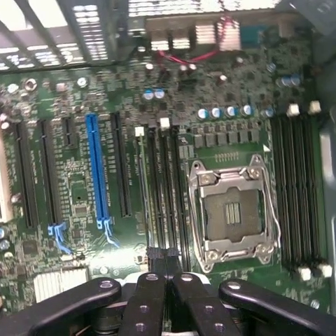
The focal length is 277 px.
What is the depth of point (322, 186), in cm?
26.1
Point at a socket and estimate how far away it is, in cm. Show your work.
Position in the image: (232, 211)
Endpoints: (226, 166), (239, 259)
Size in the image = sqrt((239 - 226)**2 + (259 - 166)**2) = 94 px
Actual size ~ 8.6 cm
Distance = focal length * actual size / size in the image = 277 * 8.6 / 94 = 25.3 cm
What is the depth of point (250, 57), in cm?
25.1
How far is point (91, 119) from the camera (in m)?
0.235
